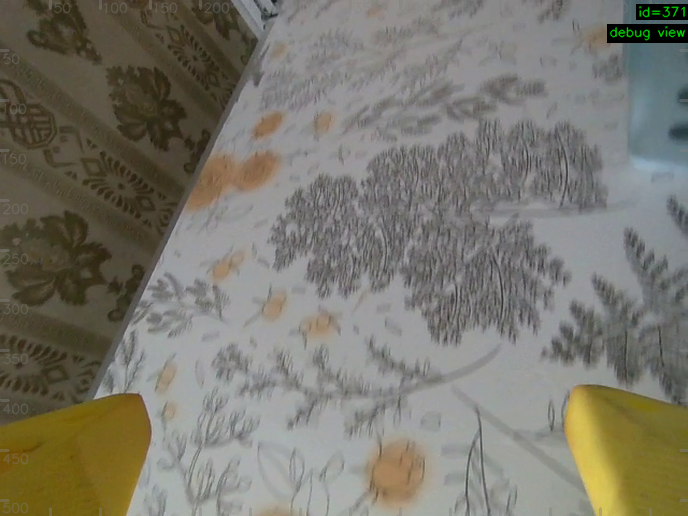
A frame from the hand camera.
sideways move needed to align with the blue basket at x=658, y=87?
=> right: 9 centimetres
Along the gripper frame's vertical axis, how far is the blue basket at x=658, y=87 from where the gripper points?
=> up: 6 centimetres
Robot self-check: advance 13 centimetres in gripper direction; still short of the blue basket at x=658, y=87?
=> no
